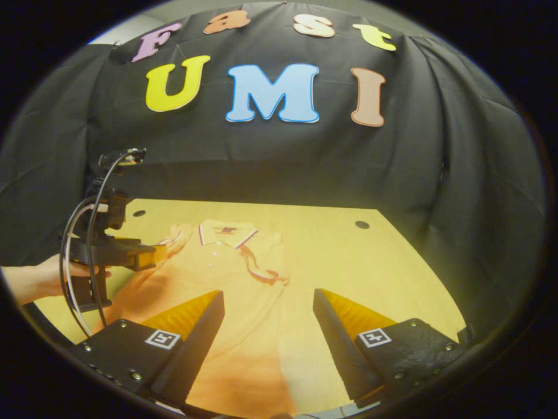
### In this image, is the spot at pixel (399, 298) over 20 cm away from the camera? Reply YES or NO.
YES

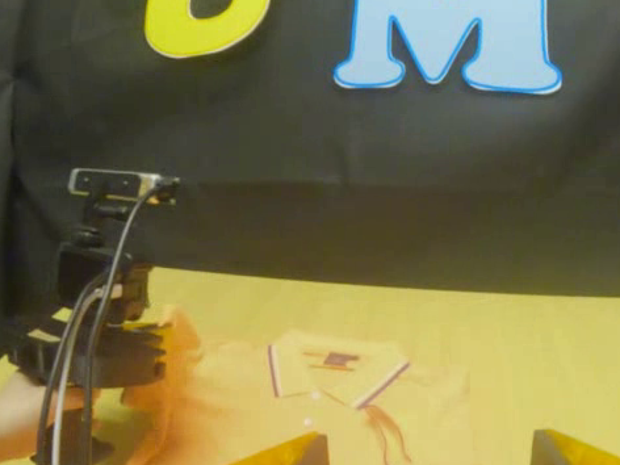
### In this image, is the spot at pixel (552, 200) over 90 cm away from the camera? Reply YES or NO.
NO

